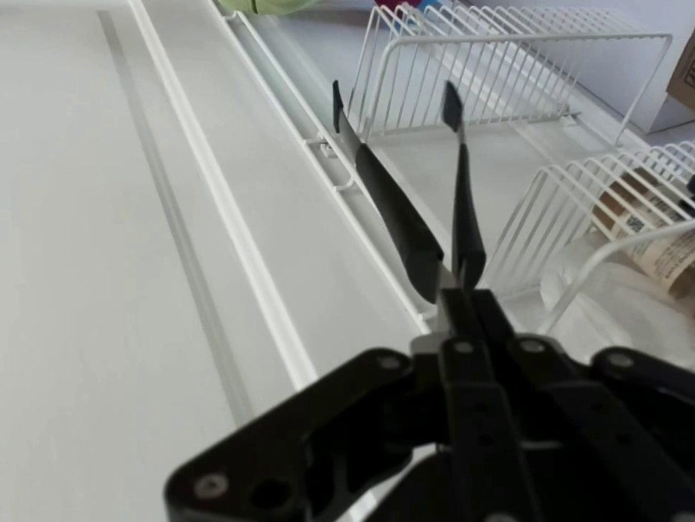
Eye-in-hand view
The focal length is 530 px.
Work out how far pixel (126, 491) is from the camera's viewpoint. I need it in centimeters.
Around 24 centimeters
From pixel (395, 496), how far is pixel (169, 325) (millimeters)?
Around 247 millimeters
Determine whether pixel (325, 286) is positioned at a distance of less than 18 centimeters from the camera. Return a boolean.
False
